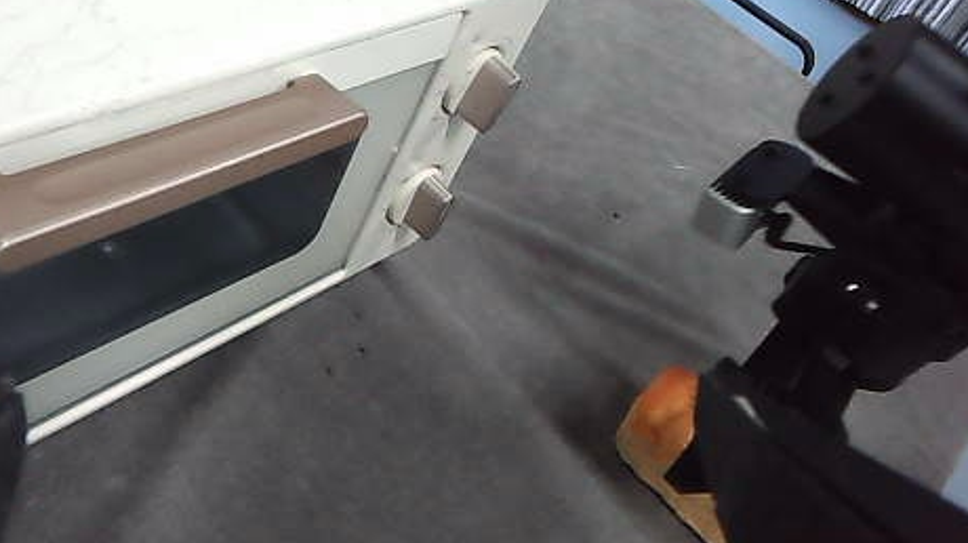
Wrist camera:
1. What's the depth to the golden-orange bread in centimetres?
48.3cm
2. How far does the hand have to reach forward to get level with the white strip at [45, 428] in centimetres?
21.8cm
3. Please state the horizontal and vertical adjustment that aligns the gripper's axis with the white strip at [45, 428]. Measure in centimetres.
12.8cm left, 15.7cm down
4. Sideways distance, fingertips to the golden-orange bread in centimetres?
14.5cm right
